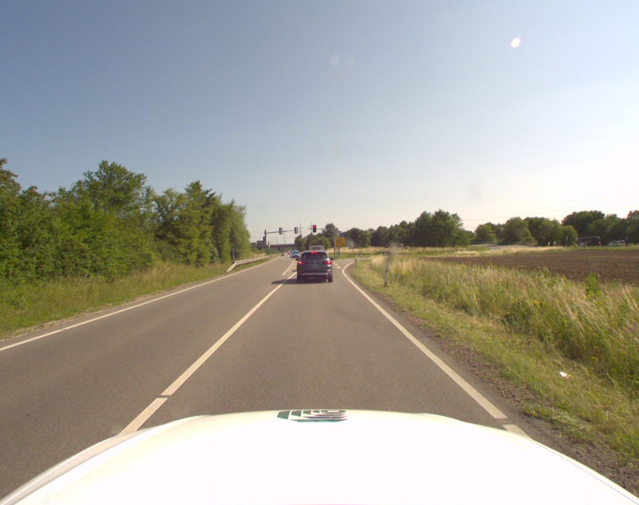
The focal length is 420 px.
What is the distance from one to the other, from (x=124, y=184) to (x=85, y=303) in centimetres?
1730

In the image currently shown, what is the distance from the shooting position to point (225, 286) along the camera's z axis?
18.8 meters

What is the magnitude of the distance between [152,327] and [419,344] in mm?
5487

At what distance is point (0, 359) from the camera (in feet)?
19.7

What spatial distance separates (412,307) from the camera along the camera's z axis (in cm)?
1082

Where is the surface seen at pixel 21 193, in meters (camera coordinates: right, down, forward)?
(-10.44, -2.05, 14.31)

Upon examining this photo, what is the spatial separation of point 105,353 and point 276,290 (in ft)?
34.1

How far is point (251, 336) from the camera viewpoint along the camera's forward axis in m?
7.50

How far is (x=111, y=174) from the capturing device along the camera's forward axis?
27393mm

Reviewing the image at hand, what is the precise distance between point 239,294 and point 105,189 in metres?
18.0

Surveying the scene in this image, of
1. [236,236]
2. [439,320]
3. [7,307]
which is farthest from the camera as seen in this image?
[236,236]

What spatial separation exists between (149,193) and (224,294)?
18860 millimetres

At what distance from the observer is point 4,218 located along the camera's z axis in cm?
1360

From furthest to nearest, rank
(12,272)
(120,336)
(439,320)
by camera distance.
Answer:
(12,272), (439,320), (120,336)

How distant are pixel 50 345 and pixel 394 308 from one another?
300 inches

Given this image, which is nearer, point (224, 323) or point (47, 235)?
point (224, 323)

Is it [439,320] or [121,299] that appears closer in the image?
[439,320]

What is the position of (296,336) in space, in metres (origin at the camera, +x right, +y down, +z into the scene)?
(-0.43, 1.48, 7.49)

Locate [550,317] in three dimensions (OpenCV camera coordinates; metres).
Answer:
(4.20, 1.16, 7.85)

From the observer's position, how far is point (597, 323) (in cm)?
635

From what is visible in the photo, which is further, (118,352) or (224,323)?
(224,323)

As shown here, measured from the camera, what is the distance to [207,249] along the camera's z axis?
3434 centimetres

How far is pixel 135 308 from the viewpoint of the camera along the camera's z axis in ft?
38.5
